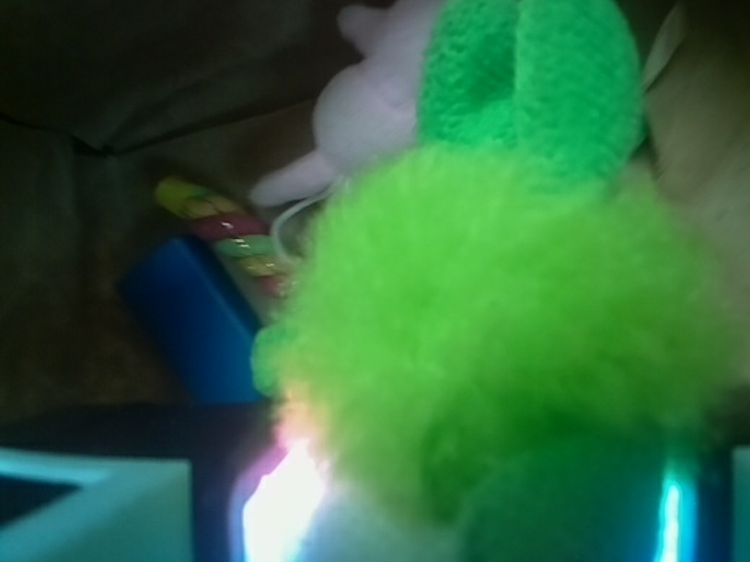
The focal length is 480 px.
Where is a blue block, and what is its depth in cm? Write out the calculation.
Location: (191, 307)
Opposite edges: (165, 355), (242, 300)
Size in pixels = sqrt((242 - 165)**2 + (355 - 300)**2) = 95 px
Real size ~ 3.2 cm
Distance from the camera = focal length * real size / size in pixels = 480 * 3.2 / 95 = 16.2 cm
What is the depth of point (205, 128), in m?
0.17
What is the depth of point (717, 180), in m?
0.17
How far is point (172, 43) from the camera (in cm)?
13.7
